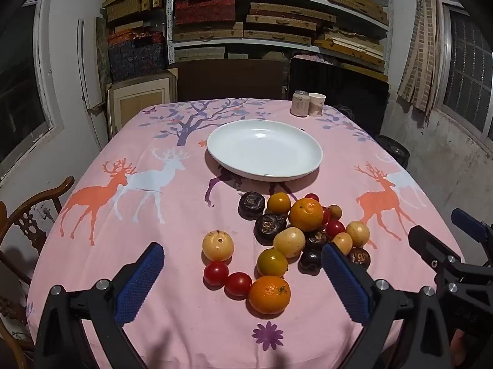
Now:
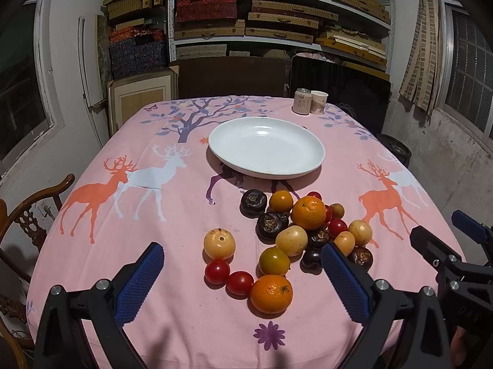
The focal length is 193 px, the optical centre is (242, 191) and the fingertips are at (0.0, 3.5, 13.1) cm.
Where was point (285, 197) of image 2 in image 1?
[283, 199]
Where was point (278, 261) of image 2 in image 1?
[276, 262]
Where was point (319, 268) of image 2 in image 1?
[317, 268]
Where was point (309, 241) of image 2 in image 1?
[307, 242]
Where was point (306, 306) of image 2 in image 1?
[304, 306]
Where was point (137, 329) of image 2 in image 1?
[137, 330]
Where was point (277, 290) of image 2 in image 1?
[275, 291]
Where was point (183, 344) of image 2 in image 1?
[182, 345]
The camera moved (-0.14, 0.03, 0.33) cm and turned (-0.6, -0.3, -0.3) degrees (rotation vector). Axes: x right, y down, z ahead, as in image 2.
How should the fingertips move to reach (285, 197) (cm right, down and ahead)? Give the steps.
In image 1: (283, 199)
Lens distortion: small
Corrected for the turn = (283, 199) rotated by (0.6, 0.3, 0.3) degrees = (284, 197)
Disparity in x = 284 − 285 = -1 px, too small to triangulate
Depth by eye ≈ 28.4 cm
Right of the camera ≈ 6.5 cm
Down from the camera ≈ 0.9 cm
Offset = (right, down, depth) − fingertips = (6.5, 0.9, 28.4) − (0.0, 3.5, 13.1) = (6.5, -2.6, 15.3) cm
Between the fingers? no
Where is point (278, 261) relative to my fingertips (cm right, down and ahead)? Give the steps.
In image 1: (276, 262)
Lens distortion: small
Corrected for the turn = (276, 262) rotated by (0.6, 0.3, 0.3) degrees = (277, 260)
Disparity in x = 277 − 278 = -1 px, too small to triangulate
Depth by eye ≈ 20.6 cm
Right of the camera ≈ 4.1 cm
Down from the camera ≈ 8.0 cm
Offset = (right, down, depth) − fingertips = (4.1, 8.0, 20.6) − (0.0, 3.5, 13.1) = (4.1, 4.5, 7.5) cm
Between the fingers? no
